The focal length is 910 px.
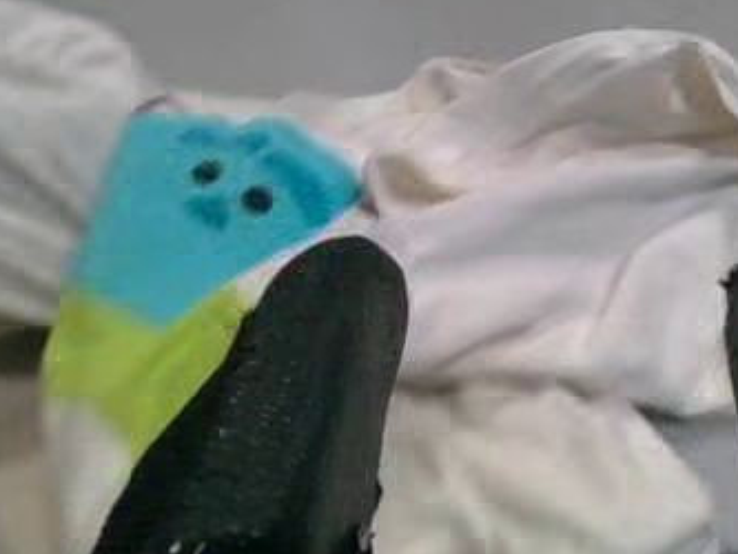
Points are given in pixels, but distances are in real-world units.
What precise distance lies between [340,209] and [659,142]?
109mm

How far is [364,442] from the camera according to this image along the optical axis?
0.081 metres

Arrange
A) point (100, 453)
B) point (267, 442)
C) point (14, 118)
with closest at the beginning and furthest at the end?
point (267, 442)
point (100, 453)
point (14, 118)

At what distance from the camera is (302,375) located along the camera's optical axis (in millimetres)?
72

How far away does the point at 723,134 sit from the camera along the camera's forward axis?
10.79 inches

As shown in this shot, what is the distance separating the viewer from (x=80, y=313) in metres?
0.233

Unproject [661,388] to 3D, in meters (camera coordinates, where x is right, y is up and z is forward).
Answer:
(0.077, -0.030, 0.229)

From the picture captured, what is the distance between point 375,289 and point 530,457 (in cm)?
13.2

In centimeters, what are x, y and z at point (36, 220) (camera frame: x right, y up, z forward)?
(-9.1, 1.6, 26.2)

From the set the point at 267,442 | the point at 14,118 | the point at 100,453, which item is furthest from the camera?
the point at 14,118

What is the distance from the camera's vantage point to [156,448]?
70mm

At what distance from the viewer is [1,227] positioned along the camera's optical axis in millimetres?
260

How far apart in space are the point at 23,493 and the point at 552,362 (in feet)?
0.467

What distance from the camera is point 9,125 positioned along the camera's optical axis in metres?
0.267

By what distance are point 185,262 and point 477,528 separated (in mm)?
102

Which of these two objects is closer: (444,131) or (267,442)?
(267,442)

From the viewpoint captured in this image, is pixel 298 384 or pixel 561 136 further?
pixel 561 136

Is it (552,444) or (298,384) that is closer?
(298,384)

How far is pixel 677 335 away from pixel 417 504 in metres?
0.086

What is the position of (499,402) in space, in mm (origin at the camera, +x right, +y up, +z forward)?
(33, -31, 222)

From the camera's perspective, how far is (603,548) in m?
0.196

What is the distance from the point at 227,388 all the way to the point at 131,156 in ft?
0.686

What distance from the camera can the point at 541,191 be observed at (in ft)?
0.819
